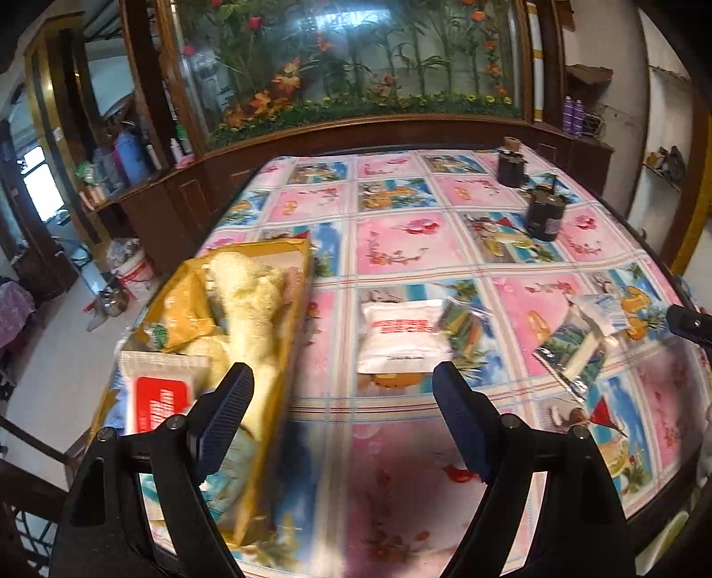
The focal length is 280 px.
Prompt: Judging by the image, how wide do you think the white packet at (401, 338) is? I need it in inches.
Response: About 3 in.

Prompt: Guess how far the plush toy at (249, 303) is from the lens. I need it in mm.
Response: About 224 mm.

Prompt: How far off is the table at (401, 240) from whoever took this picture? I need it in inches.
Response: About 14 in.

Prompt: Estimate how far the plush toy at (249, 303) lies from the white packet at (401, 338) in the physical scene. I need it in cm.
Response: About 13 cm.

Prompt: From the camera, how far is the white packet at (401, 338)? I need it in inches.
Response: About 9 in.

